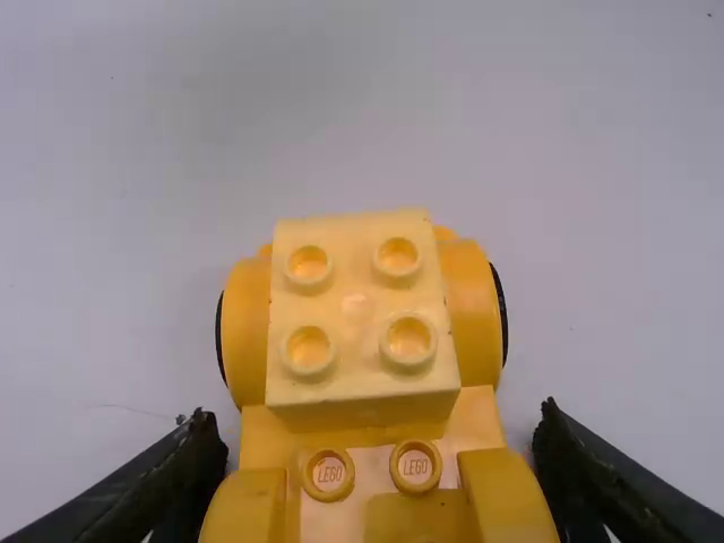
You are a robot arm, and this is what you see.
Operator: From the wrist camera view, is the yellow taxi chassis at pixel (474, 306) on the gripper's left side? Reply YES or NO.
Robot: NO
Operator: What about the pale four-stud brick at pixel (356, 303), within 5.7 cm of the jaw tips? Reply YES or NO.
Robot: YES
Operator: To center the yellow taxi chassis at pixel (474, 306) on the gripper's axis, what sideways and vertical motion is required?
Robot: right 20 mm; up 28 mm
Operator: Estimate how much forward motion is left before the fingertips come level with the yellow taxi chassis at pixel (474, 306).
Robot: ~7 mm
